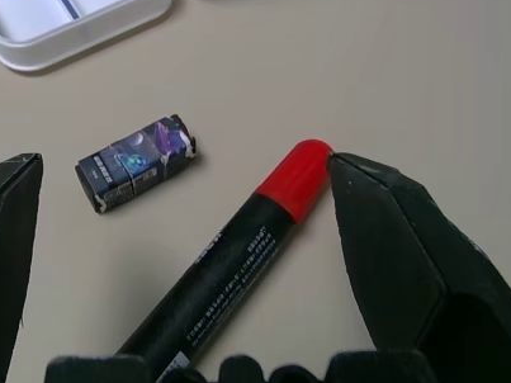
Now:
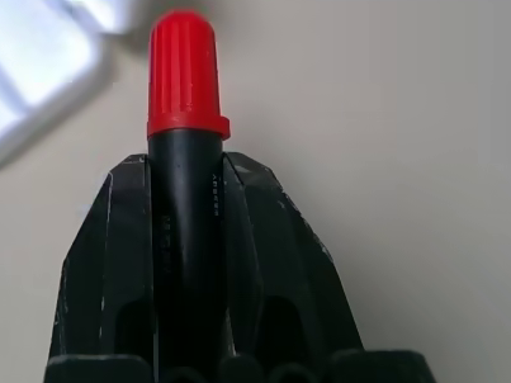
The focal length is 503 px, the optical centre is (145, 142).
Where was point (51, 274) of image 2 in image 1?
hidden
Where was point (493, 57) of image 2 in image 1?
[481, 11]
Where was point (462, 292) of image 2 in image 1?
out of view
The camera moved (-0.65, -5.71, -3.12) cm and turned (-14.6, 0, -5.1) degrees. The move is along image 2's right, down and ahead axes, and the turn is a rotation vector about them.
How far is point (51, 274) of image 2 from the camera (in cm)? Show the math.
In image 1: hidden, so can't triangulate
Depth by eye ~ 20.0 cm
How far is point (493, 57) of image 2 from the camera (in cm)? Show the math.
In image 1: (481, 11)
Lens distortion: too large to triangulate
Depth by eye ~ 22.6 cm
